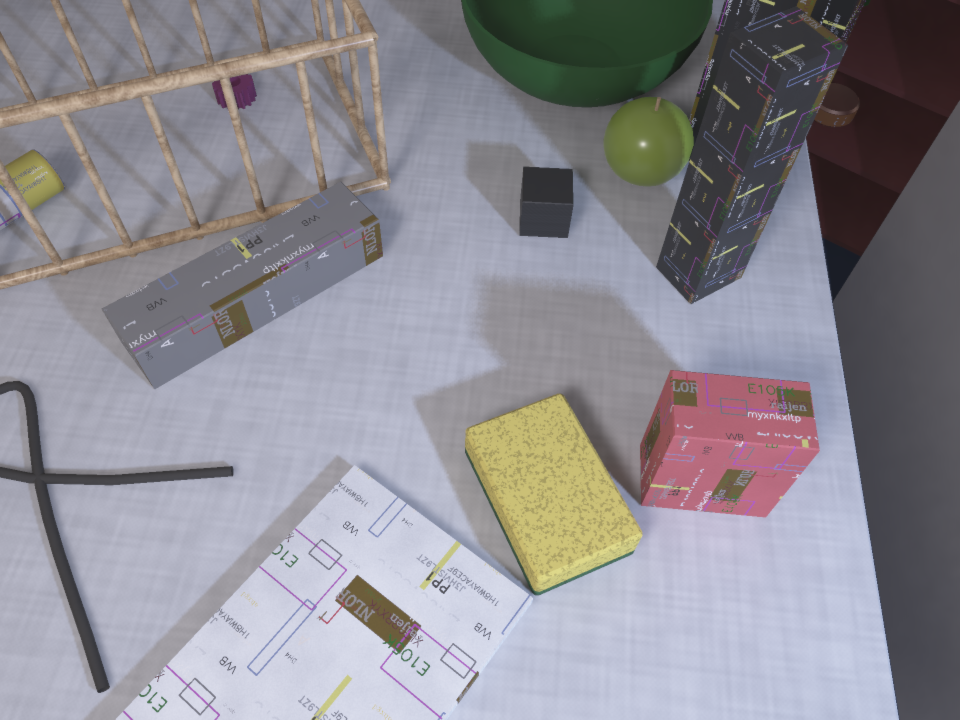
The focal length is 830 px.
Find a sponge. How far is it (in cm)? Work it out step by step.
Pixel: (550, 493)
Opposite edges: (514, 410), (591, 571)
Size in pixels = sqrt((591 - 514)^2 + (571 - 410)^2) = 178 px
Physical size: about 10.0 cm
Depth = focal length * physical size / size in pixels = 830 * 10.0 / 178 = 46.6 cm
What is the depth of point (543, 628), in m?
0.439
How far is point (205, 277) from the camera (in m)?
0.514
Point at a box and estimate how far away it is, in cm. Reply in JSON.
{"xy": [747, 147], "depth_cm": 44.6}
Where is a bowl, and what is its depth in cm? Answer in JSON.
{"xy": [586, 45], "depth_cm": 70.5}
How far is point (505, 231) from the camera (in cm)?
59.2
